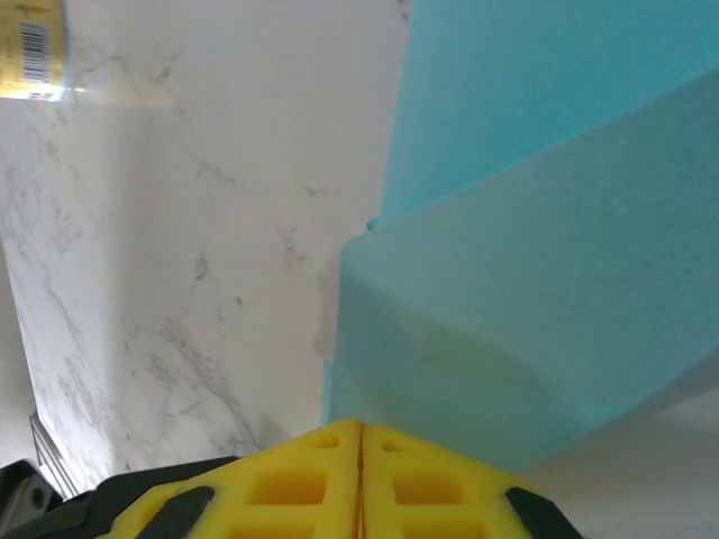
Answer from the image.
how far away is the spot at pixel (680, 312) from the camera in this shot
64 mm.
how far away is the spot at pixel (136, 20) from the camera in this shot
165 mm.
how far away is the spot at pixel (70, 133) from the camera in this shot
246 mm.
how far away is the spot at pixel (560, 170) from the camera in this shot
71 mm.
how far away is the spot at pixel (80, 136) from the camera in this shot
236 mm.
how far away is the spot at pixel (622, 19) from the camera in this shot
62 mm.
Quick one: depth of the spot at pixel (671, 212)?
62 mm.
